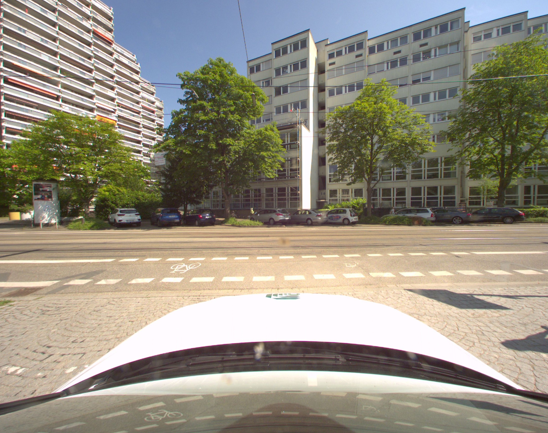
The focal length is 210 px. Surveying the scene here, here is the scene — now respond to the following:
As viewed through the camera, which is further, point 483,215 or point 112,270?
point 483,215

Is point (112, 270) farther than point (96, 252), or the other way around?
point (96, 252)

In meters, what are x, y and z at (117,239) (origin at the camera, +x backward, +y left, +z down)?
(-10.79, 7.85, 1.15)

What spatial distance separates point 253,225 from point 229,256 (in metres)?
10.1

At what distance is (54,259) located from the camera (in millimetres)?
7072

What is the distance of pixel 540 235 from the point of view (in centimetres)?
1013

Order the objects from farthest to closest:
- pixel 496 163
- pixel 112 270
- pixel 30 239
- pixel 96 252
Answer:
1. pixel 496 163
2. pixel 30 239
3. pixel 96 252
4. pixel 112 270

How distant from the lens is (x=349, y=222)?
1798 centimetres

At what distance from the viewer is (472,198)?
99.5ft

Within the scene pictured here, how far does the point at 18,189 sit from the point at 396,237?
53.2m

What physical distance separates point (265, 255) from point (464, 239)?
9.37 metres

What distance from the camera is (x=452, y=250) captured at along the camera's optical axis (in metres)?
6.98

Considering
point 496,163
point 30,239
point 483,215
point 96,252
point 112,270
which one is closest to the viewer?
point 112,270

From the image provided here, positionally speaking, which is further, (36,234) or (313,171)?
(313,171)

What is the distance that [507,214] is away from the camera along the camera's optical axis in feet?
57.1

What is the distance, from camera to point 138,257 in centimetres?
700

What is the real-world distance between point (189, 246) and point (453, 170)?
32.4 m

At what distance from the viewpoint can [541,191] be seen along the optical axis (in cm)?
2890

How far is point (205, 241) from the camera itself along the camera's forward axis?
9905mm

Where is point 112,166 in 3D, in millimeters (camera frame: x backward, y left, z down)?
(-18702, 14142, -4328)

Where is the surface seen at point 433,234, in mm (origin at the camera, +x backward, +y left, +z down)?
(-10812, -8437, 954)

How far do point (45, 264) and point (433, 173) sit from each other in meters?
37.2

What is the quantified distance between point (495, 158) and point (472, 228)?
45.4 feet
